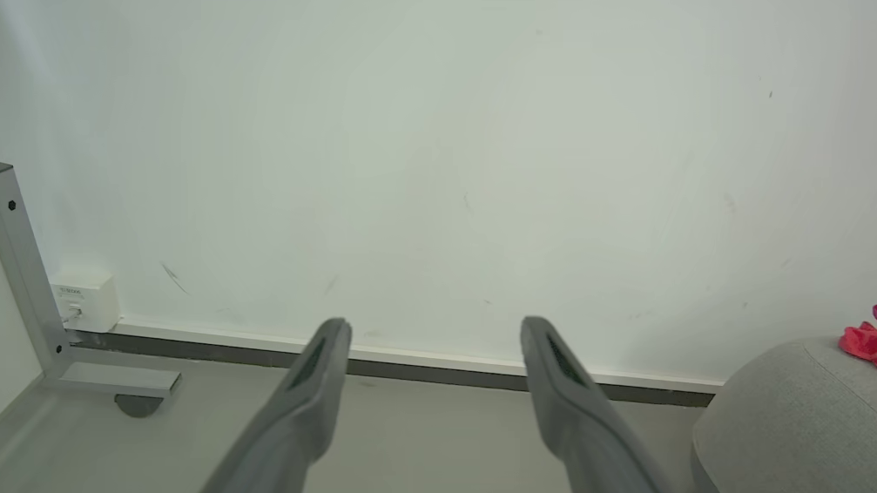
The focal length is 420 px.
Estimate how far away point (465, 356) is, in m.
0.814
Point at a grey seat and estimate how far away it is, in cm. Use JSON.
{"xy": [836, 457], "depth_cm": 44.0}
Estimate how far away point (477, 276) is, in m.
0.726
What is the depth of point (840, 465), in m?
0.434
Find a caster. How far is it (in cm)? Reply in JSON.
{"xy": [139, 407], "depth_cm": 65.4}
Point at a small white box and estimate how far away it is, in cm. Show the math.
Pixel: (85, 293)
Endpoints: (78, 268), (93, 331)
Size in pixels = √((93 − 78)² + (331 − 268)²) = 65 px
Real size ≈ 10.7 cm
Depth = focal length × real size / size in pixels = 420 × 10.7 / 65 = 69.1 cm
